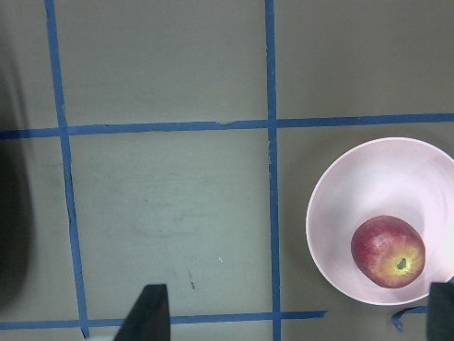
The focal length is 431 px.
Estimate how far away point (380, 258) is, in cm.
45.2
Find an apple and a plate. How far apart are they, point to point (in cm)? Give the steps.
Apple: at (388, 253), depth ≈ 45.0 cm
Plate: at (397, 173), depth ≈ 50.4 cm
Gap across the image ≈ 8.9 cm
Depth gap = 50.4 - 45.0 = 5.4 cm
Total distance = sqrt(gap across the image^2 + depth gap^2) = sqrt(8.9^2 + 5.4^2) = 10.4 cm
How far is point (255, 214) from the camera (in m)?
0.515
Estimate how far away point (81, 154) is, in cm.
49.7
